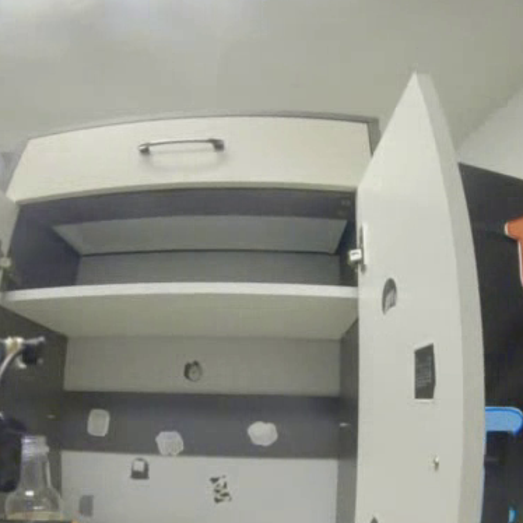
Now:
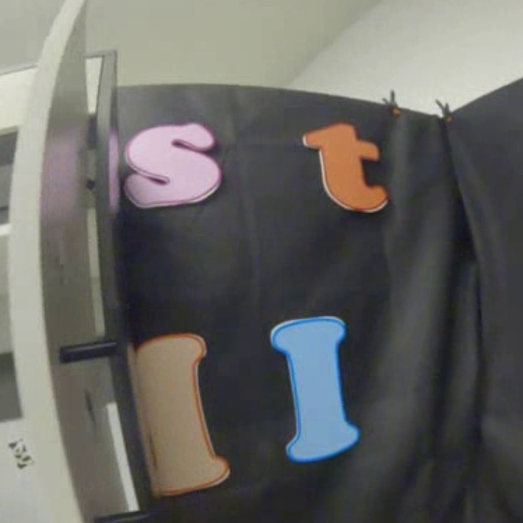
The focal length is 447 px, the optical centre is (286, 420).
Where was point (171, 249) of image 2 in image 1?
hidden
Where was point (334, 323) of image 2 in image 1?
[516, 414]
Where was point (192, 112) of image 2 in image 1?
hidden
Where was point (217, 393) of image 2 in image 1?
hidden
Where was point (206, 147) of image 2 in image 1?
hidden
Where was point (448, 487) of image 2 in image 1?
out of view
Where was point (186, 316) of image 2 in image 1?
hidden
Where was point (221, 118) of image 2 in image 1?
hidden
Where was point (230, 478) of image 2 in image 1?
out of view
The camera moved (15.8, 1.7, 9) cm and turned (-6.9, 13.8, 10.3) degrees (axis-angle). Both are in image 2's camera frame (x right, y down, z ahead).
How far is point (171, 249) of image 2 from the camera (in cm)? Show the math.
In image 1: hidden, so can't triangulate
Estimated depth ≈ 73.3 cm
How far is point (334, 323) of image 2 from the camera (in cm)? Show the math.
In image 1: (516, 414)
Lens distortion: too large to triangulate
Estimated depth ≈ 86.6 cm
